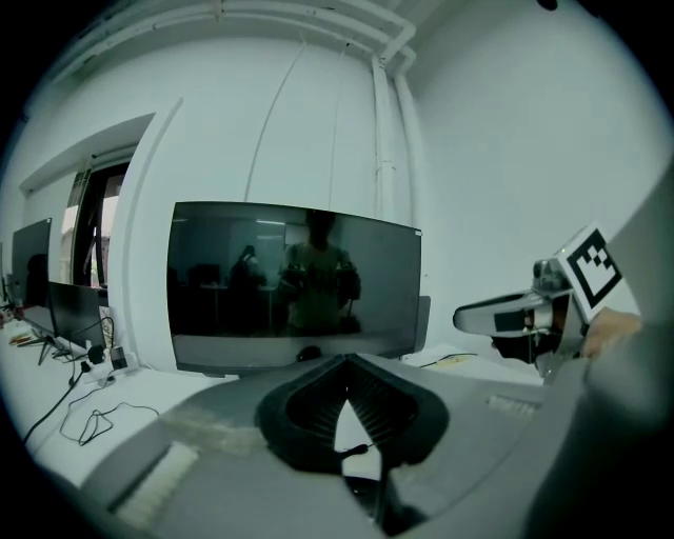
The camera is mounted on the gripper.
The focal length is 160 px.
### Need the closer of the surface at (384, 391) and the surface at (213, 341) to the camera.
surface at (384, 391)

### Which is closest to the camera between the surface at (342, 215) and the surface at (256, 270)?
surface at (256, 270)

### Please verify whether the lens is less than 10 centimeters from the surface at (285, 363). (yes/no)
No

### What's the camera depth reading for the surface at (197, 266)? Give it in cm. A rough figure will do.
25

### Distance of the surface at (244, 227) from the lens? Give it in cm. A rough figure will do.
28

